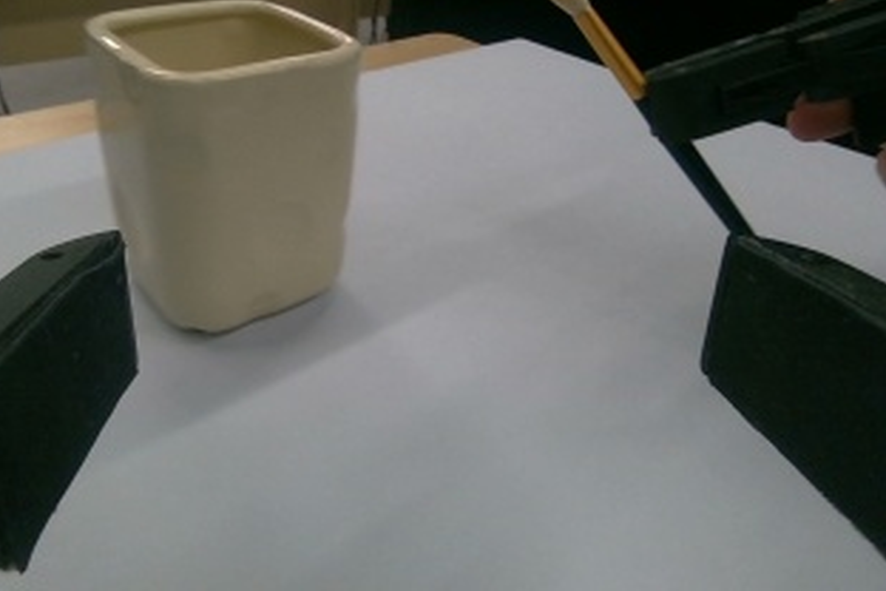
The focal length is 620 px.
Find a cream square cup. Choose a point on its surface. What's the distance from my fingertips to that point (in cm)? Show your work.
Where the fingertips would meet: pixel (407, 291), depth ≈ 11.4 cm
Cream square cup: pixel (228, 75), depth ≈ 18.6 cm
Forward = object depth - fingertip depth = 18.6 - 11.4 = 7.2 cm
Right of the fingertips ≈ -4.8 cm
Down from the fingertips ≈ -6.0 cm
Distance = √(forward² + right² + down²) = √(7.2² + (-4.8)² + (-6.0)²) = 10.5 cm
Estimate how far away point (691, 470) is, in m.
0.214
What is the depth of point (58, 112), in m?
0.456
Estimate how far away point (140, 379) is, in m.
0.229
